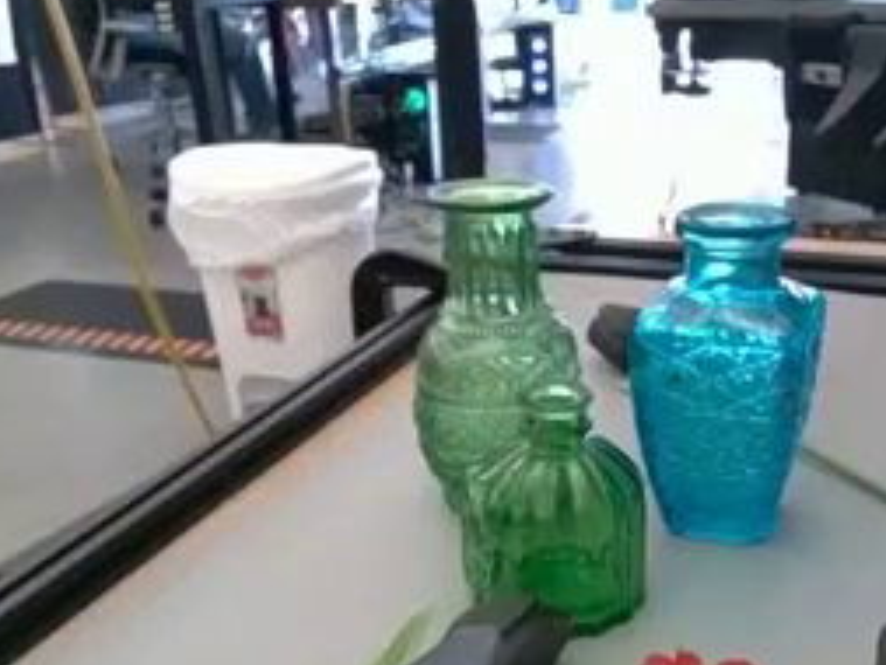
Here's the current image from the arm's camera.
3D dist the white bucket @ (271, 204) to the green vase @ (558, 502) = 184.1cm
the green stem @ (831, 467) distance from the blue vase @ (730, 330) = 12.6cm
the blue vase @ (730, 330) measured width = 6.8cm
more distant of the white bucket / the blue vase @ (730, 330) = the white bucket
